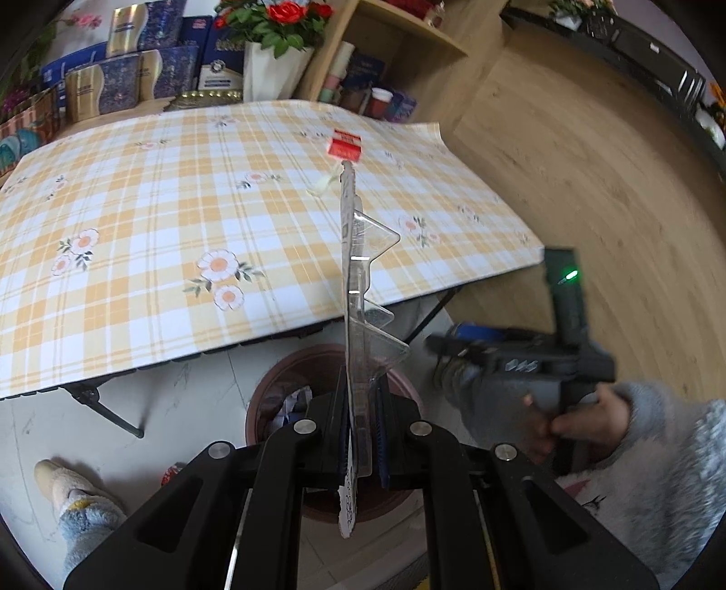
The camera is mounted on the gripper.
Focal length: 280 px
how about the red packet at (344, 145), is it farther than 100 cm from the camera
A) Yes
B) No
B)
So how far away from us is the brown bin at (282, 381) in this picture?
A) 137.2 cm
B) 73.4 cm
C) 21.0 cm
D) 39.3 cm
D)
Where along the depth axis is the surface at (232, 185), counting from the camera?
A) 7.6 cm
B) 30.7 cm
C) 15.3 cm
B)
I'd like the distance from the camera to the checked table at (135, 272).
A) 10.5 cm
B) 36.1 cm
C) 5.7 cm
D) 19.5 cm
D)
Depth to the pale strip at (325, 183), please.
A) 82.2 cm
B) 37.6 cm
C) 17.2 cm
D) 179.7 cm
B)
